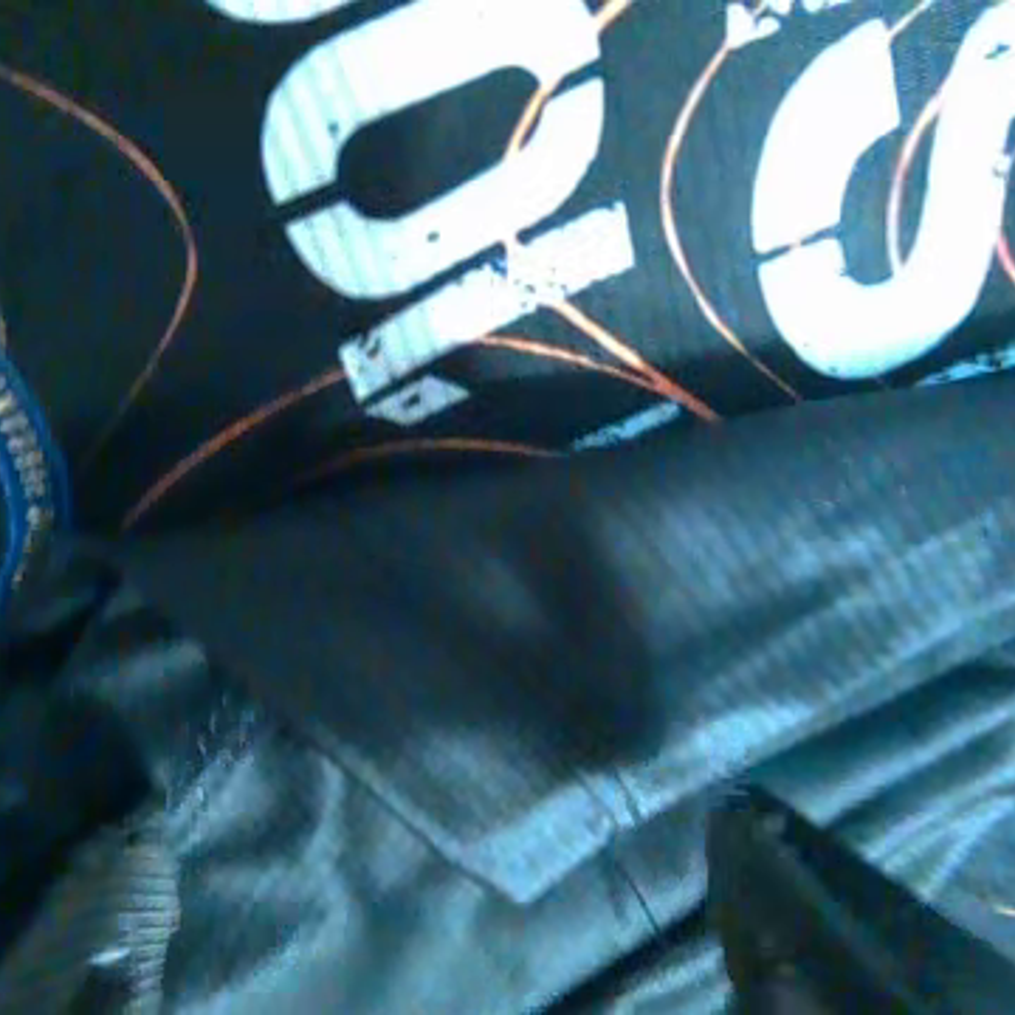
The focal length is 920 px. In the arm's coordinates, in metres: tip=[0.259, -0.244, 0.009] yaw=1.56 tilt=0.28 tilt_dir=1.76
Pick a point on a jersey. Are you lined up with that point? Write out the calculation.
Jersey: at (463, 621)
Going straight down, the gripper lands at: (430, 835)
Error right in the image ≈ 0.005 m
Error up in the image ≈ 0.022 m
Image right, in the arm's axes = (cos(yaw), sin(yaw)) = (cos(1.56), sin(1.56)) = (0.011, 1.000)
Image up, in the arm's axes = (-sin(yaw), cos(yaw)) = (-1.000, 0.011)
Move = error right × image right + error up × image up = 0.005 × (0.011, 1.000) + 0.022 × (-1.000, 0.011) = (-0.022, 0.005) m
New position = tip + move = (0.259, -0.244) + (-0.022, 0.005) = (0.237, -0.239) m
Distance to move = √((-0.022)² + 0.005²) = 0.023 m
Lined up (within 0.02 m)? 0.023 ≥ 0.02, so no
